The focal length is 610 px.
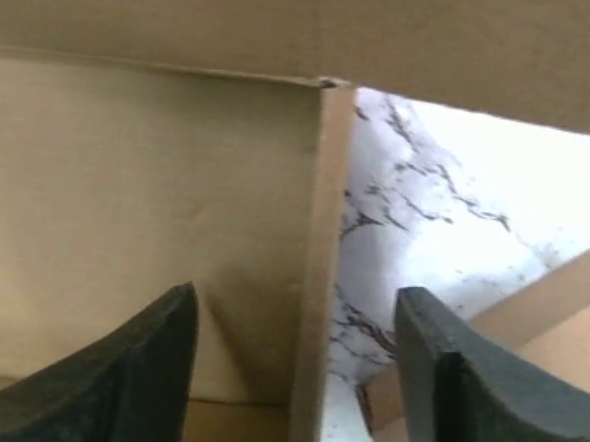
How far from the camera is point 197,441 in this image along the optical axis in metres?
0.16

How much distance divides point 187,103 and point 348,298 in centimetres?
7.1

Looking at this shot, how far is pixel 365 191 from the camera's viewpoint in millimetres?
172

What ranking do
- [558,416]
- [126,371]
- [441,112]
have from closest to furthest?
[558,416] < [126,371] < [441,112]

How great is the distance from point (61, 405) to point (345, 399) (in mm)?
117

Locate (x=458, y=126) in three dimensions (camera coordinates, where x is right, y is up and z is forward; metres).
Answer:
(0.046, 0.026, 0.168)

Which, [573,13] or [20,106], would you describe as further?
[20,106]

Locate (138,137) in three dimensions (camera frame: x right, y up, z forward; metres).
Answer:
(-0.042, 0.023, 0.168)

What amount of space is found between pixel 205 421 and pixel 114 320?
39 mm

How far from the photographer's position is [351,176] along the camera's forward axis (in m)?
0.17

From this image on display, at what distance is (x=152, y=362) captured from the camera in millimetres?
110

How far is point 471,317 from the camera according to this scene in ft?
0.58

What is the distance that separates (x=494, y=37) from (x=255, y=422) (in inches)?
5.06

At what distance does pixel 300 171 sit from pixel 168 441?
77mm

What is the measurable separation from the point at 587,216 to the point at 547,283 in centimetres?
2.3

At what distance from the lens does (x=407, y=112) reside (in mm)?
168

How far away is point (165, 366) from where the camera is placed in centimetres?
11.9

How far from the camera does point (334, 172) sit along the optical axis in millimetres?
111

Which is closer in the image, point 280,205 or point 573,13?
point 573,13

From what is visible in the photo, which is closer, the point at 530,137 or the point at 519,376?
the point at 519,376

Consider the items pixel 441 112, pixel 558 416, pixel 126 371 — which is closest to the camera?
pixel 558 416

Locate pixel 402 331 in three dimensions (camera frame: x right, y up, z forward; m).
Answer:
(0.025, -0.025, 0.139)

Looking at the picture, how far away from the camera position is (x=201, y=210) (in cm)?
17.1
